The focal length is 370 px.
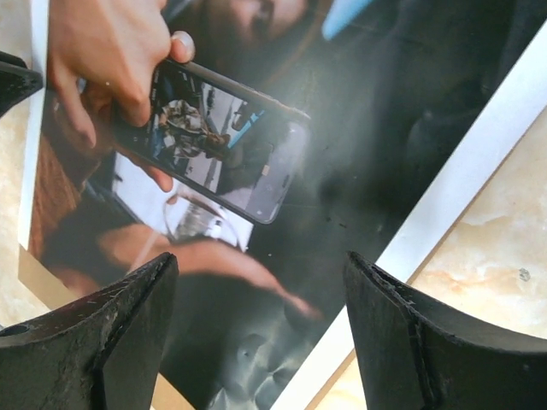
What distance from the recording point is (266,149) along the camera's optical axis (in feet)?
0.664

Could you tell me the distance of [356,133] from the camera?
0.176 m

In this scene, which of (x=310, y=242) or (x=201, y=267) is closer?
(x=310, y=242)

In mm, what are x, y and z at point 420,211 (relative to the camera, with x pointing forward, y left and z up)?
(172, -68, -3)

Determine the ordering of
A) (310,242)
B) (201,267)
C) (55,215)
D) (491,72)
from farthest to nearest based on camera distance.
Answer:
1. (55,215)
2. (201,267)
3. (310,242)
4. (491,72)

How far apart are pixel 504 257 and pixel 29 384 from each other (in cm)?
17.3

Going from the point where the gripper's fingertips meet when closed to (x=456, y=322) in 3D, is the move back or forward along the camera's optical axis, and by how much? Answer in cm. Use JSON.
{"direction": "back", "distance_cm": 6.9}

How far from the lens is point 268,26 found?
0.597 feet

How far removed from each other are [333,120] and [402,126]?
0.033 metres

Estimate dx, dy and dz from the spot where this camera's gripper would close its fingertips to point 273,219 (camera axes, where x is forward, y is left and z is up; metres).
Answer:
(0.064, -0.006, 0.013)

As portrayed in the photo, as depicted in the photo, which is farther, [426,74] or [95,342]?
[426,74]

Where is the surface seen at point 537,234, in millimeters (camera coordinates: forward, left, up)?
(152, -109, -12)

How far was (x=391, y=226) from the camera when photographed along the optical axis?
0.592 feet

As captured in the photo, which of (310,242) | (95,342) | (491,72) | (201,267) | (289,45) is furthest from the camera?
(201,267)

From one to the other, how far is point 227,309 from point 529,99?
20.3 cm

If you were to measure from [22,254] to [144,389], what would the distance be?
341mm

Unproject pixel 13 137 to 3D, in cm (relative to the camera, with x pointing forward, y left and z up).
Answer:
(32.1, 23.0, 5.9)

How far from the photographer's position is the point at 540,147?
144 mm

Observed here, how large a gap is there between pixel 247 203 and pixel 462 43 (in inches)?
5.19

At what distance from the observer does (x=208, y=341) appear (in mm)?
270

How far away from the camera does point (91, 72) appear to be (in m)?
0.250

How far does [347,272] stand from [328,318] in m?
0.079

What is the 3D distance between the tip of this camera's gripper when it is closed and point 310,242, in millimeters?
62

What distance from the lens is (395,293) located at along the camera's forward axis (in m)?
0.100

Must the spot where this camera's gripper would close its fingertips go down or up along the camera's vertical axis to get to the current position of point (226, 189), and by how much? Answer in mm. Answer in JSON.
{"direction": "up", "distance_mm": 31}

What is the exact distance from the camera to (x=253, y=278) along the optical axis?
232mm

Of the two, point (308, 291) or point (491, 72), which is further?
point (308, 291)
